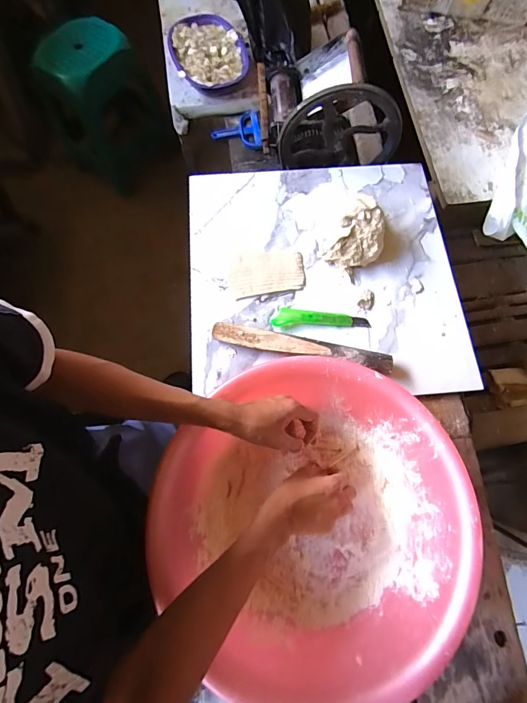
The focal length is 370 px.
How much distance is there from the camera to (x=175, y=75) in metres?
1.14

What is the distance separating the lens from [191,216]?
29.30 inches

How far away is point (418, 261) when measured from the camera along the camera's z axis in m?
0.71

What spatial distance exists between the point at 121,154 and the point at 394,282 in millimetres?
1443

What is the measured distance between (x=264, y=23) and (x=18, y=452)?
1.27m

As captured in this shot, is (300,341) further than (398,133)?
No

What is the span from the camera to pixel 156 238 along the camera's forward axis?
183.9cm

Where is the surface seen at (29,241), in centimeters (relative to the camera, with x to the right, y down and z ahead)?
(-114.4, -53.9, 185.0)

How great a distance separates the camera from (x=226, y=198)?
2.489ft

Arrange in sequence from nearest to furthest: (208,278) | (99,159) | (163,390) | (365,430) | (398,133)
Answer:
(163,390), (365,430), (208,278), (398,133), (99,159)

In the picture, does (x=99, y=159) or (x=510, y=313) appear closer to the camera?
(x=510, y=313)

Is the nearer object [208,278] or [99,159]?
[208,278]

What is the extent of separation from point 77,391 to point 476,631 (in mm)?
640

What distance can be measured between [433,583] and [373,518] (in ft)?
0.38

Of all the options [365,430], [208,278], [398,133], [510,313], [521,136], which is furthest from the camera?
[510,313]

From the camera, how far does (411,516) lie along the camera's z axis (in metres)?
0.56

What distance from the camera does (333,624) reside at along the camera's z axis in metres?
0.53

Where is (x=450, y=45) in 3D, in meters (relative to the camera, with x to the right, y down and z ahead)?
(0.619, -1.012, 1.193)

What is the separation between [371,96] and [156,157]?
1.17m

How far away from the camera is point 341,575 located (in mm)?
558

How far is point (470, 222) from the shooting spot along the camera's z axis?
1.17 metres

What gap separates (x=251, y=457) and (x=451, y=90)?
4.180ft

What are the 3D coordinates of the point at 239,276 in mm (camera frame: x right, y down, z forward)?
(-44, -141, 700)
